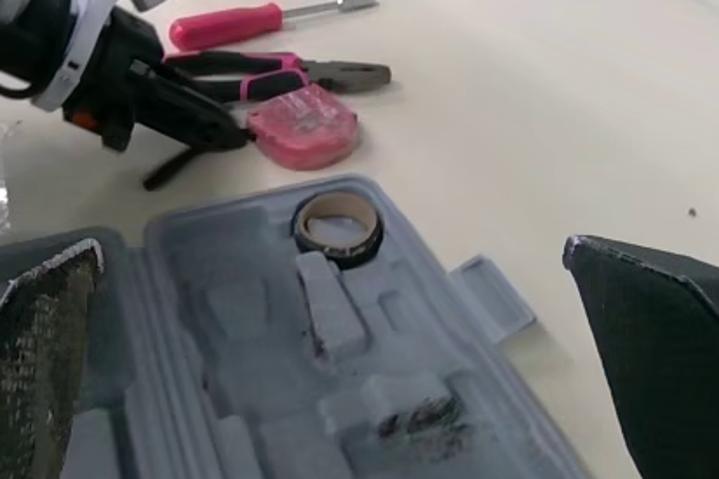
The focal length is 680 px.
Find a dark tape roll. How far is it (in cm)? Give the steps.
Position in the image: (335, 202)
Opposite edges: (299, 208), (379, 245)
Apparent span = √((379 − 299)² + (245 − 208)²) = 88 px
True span ≈ 4.4 cm
Depth = focal length × true span ÷ apparent span = 680 × 4.4 ÷ 88 = 34.0 cm
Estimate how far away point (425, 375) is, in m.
0.264
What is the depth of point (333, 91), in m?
0.441
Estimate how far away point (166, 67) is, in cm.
37.3
